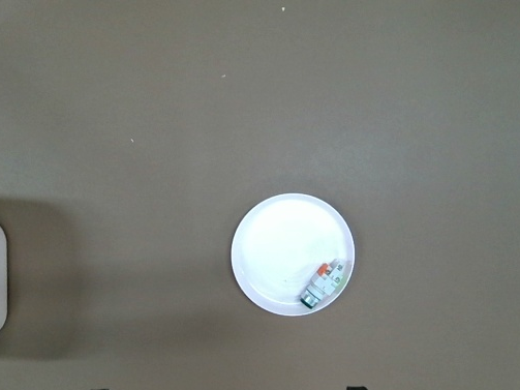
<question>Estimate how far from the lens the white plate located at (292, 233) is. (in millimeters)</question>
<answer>611 mm.</answer>
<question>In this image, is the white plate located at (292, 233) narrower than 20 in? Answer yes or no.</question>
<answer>Yes.</answer>
